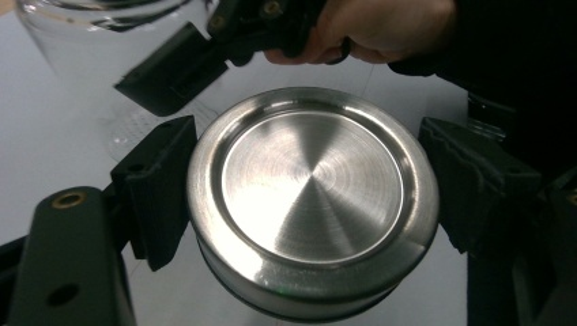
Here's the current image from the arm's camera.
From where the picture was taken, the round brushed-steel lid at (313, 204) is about 3.1 inches away.
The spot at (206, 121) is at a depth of 10.0 inches.
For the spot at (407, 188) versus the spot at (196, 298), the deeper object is the spot at (196, 298).
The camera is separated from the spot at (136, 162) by 2.9 inches.
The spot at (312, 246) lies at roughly 2.9 inches from the camera.
